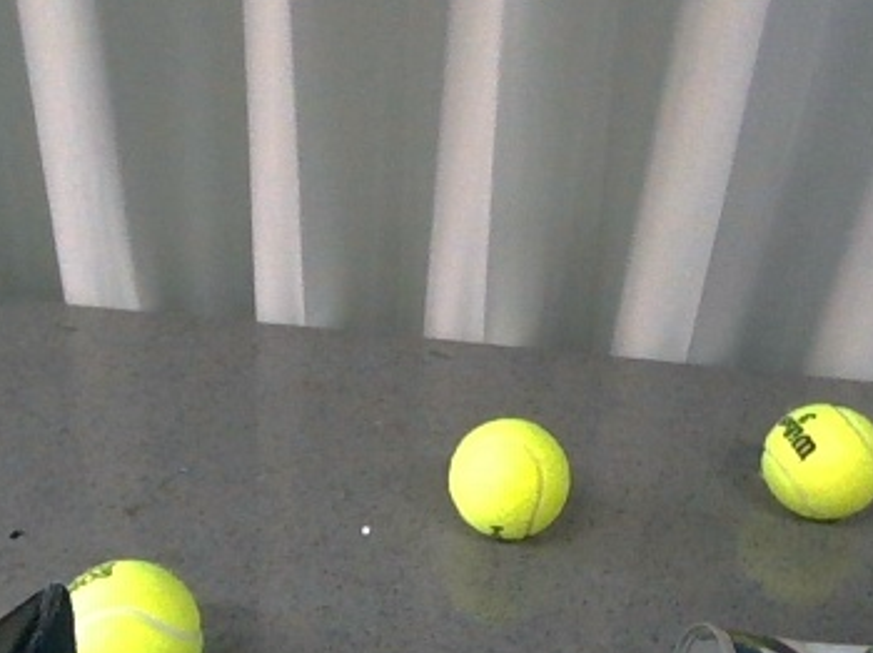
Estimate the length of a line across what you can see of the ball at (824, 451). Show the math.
Actual size ≈ 6.7 cm
Edges: (824, 405), (824, 519)
Size in the image = 519 - 405 = 114 px
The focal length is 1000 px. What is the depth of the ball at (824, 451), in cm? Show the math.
Distance from the camera = focal length · actual size / size in the image = 1000 · 6.7 / 114 = 58.8 cm
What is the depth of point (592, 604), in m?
0.517
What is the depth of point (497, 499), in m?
0.532
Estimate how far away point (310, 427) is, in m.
0.650
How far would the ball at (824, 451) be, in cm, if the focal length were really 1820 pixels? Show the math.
Distance from the camera = focal length · actual size / size in the image = 1820 · 6.7 / 114 = 107.0 cm
